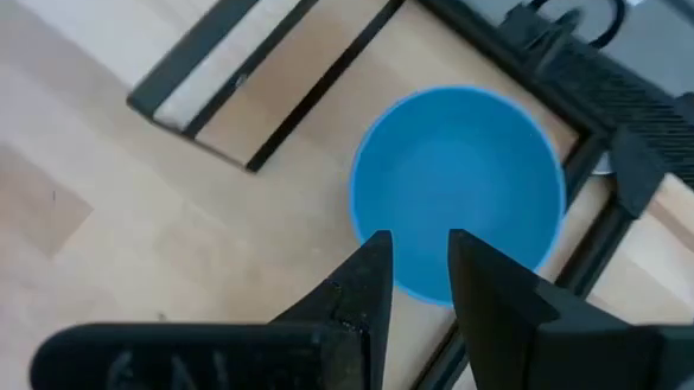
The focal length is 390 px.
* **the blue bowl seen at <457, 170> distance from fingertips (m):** 0.22
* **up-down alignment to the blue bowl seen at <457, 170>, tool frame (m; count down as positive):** 0.05
